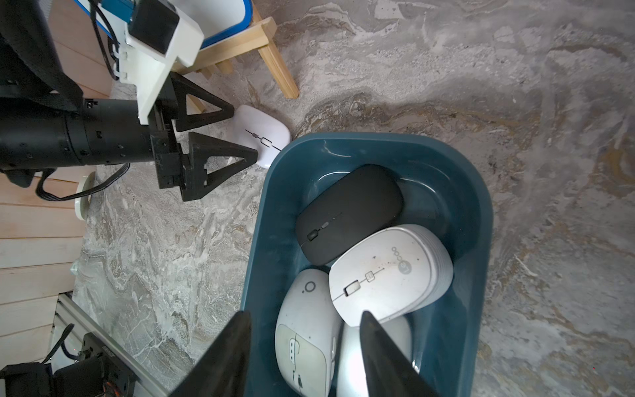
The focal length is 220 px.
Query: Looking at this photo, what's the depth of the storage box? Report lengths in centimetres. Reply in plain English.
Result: I'd say 13.0 centimetres.
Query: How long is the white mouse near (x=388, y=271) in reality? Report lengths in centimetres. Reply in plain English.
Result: Roughly 10.0 centimetres at its longest.
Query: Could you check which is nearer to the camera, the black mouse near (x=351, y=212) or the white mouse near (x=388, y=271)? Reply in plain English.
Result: The white mouse, it seems.
